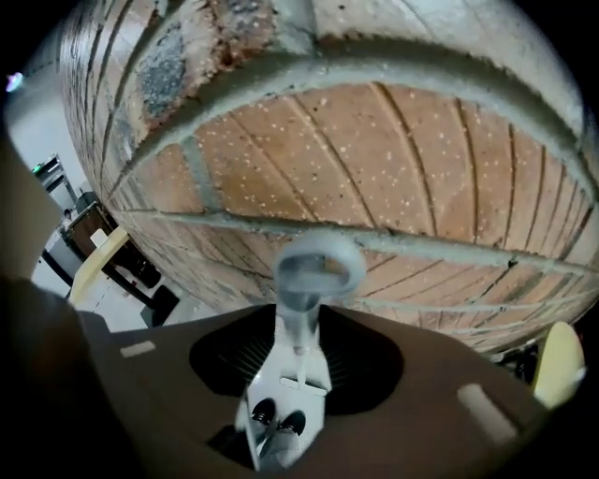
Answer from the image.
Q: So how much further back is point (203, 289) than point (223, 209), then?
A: approx. 25.6 cm
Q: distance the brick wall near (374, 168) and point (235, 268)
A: approx. 13.2 cm
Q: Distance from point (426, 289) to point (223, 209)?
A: approx. 12.6 cm
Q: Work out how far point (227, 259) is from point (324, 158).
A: approx. 11.6 cm
